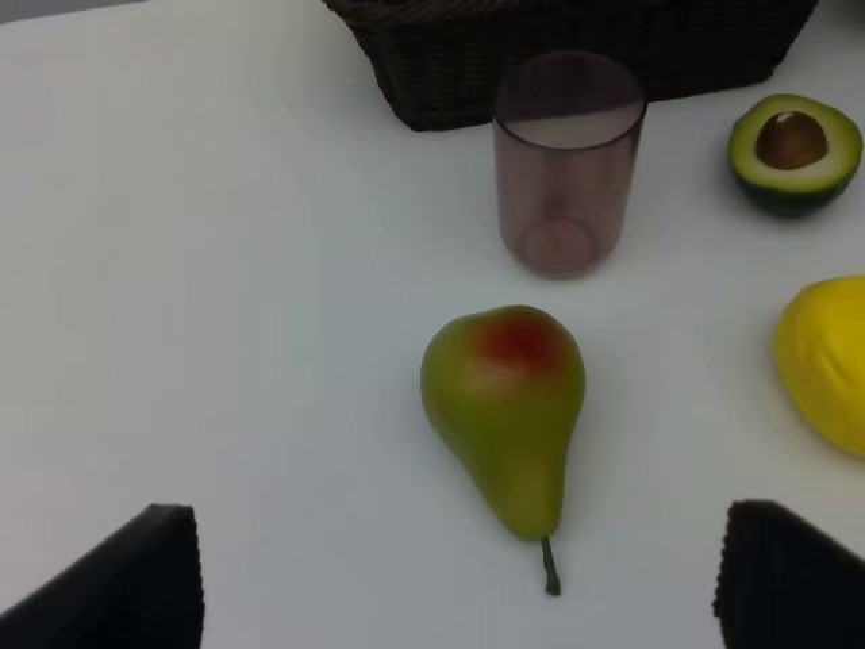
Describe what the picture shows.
A green pear with a red patch, a translucent cup, a halved avocado and a yellow object sit on a white surface near a dark woven basket, with two black gripper fingers at the bottom corners.

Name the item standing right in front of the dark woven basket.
A translucent purplish cup

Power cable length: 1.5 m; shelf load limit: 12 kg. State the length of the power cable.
1.5 m

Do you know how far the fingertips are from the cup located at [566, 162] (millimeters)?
258 mm

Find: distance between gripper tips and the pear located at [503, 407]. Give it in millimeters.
211 mm

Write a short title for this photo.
Fruit and a Cup on a White Table

